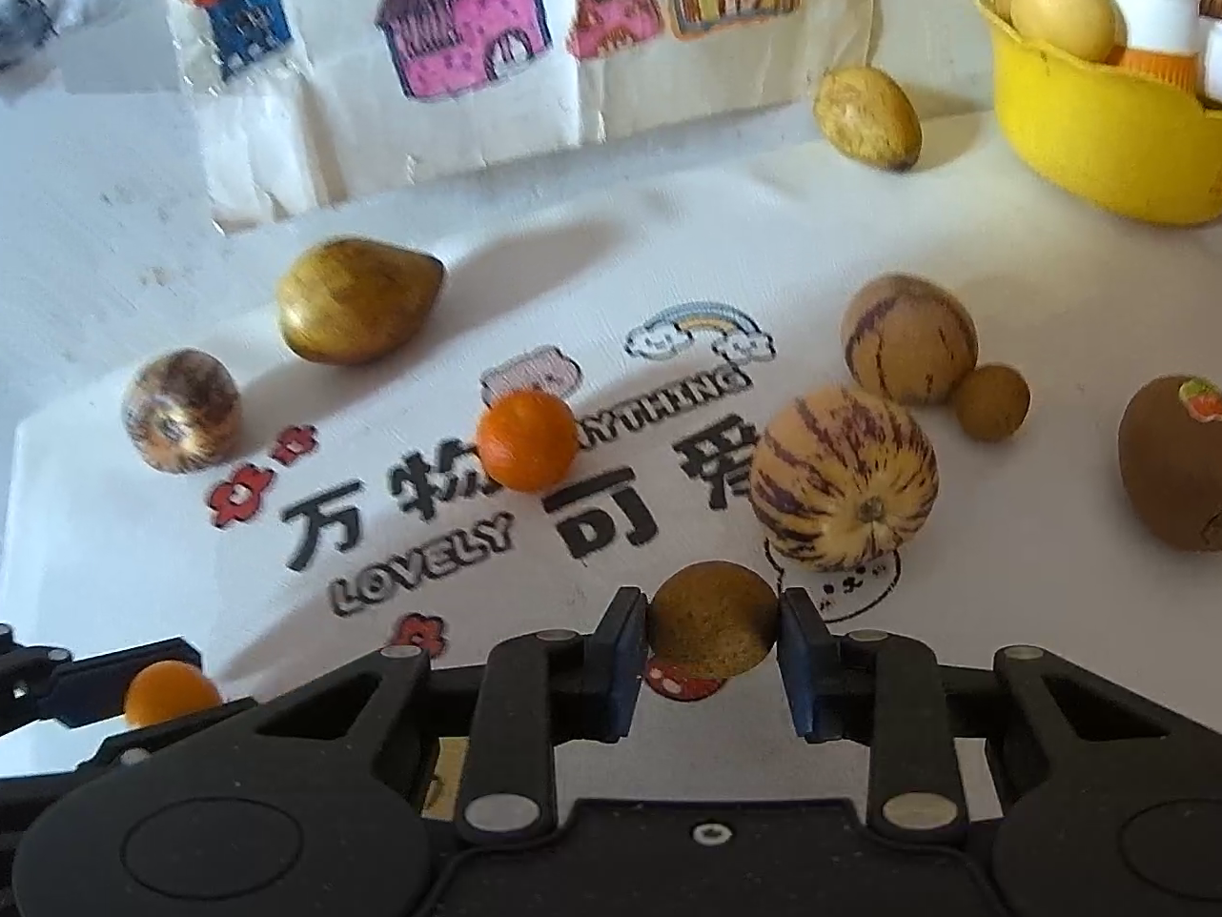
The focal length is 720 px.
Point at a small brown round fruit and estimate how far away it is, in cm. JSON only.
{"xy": [709, 632], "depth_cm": 13.2}
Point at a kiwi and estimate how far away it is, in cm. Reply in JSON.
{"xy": [1192, 462], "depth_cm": 19.0}
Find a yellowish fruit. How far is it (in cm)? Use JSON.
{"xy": [866, 117], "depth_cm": 36.6}
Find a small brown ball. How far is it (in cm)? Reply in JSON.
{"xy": [990, 401], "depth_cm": 23.6}
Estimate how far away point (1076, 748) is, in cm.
6.2
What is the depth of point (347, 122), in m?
0.28
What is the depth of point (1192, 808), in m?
0.05
